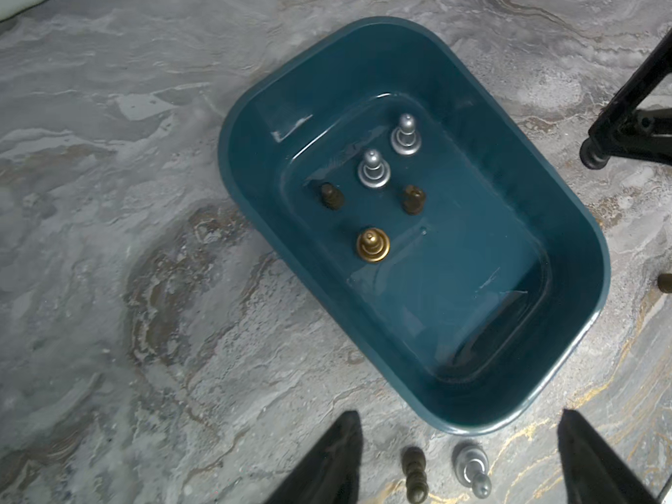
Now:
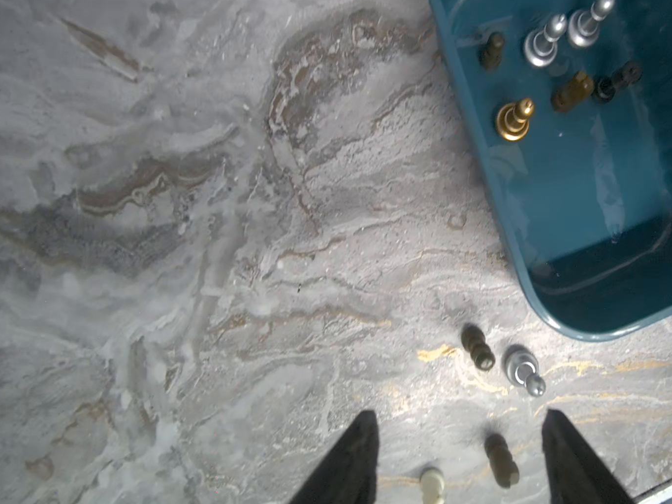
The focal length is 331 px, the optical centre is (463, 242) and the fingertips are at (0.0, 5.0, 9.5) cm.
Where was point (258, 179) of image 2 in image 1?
[139, 414]
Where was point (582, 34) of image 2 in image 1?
[406, 146]
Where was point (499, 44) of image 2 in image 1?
[331, 191]
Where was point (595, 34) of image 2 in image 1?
[417, 142]
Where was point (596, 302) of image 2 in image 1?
[512, 368]
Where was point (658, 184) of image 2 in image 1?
[525, 235]
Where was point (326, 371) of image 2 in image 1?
out of view
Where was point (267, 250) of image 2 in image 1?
[169, 482]
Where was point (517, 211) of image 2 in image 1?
[409, 318]
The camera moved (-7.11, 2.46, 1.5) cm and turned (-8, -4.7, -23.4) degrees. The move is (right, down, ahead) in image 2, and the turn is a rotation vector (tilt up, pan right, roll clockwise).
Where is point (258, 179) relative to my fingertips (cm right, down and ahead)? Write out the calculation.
Same point in image 1: (139, 414)
Lens distortion: small
Without the rotation = (139, 414) rotated by (8, 4.7, 23.4) degrees = (169, 230)
Disparity in x = 169 − 258 = -89 px
Pixels from centre = 169 − 463 = -294 px
Depth = (focal length × move right − pixels from centre × move ahead) / disparity = (331 × (-7.11) − (-294) × 1.5) / (-89) = (-2353.41 − (-441)) / (-89) = -1912.41 / (-89) = 21.5 cm
Right of the camera ≈ -13.3 cm
Down from the camera ≈ -3.9 cm
Offset = (right, down, depth) − fingertips = (-13.3, -3.9, 21.5) − (0.0, 5.0, 9.5) = (-13.3, -8.9, 12.0) cm
Is that point where the fingertips would close? no
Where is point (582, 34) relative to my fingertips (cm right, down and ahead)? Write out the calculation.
Same point in image 1: (406, 146)
Lens distortion: small
Without the rotation = (406, 146) rotated by (8, 4.7, 23.4) degrees = (485, 85)
Disparity in x = 485 − 582 = -97 px
Pixels from centre = 485 − 463 = 22 px
Depth = (focal length × move right − pixels from centre × move ahead) / disparity = (331 × (-7.11) − 22 × 1.5) / (-97) = (-2353.41 − 33) / (-97) = -2386.41 / (-97) = 24.6 cm
Right of the camera ≈ 8.9 cm
Down from the camera ≈ -14.5 cm
Offset = (right, down, depth) − fingertips = (8.9, -14.5, 24.6) − (0.0, 5.0, 9.5) = (8.9, -19.5, 15.1) cm
Is that point where the fingertips would close? no
